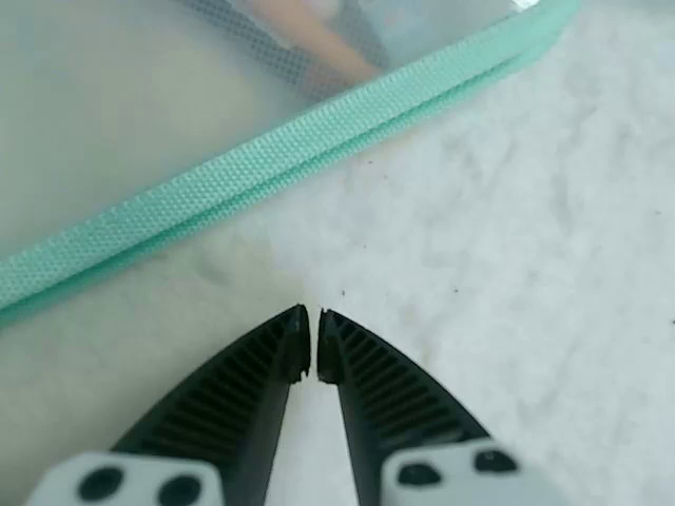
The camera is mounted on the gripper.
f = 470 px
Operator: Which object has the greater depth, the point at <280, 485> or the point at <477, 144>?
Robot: The point at <477, 144>.
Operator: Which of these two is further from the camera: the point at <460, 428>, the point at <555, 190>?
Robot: The point at <555, 190>.
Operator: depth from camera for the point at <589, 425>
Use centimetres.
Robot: Approx. 14.8 cm.
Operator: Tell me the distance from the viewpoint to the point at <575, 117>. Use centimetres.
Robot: Approx. 16.3 cm.
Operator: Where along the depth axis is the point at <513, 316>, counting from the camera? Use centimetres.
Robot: Approx. 15.2 cm.
